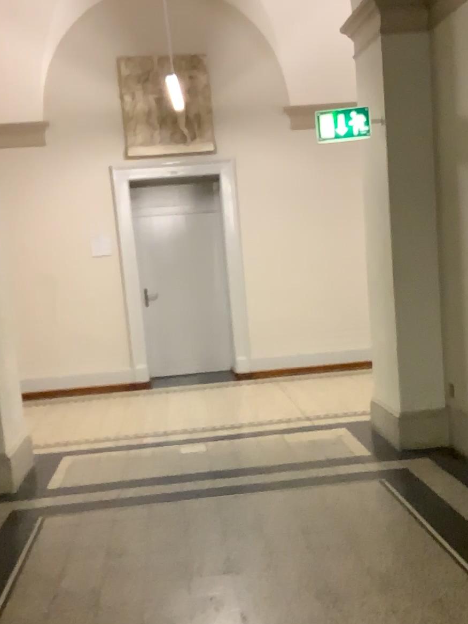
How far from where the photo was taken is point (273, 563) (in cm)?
390

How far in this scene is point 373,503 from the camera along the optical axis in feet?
15.2

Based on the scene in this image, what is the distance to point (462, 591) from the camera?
134 inches

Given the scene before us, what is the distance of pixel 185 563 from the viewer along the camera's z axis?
3.98 metres

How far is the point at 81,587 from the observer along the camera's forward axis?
149 inches

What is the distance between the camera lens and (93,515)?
15.8 feet
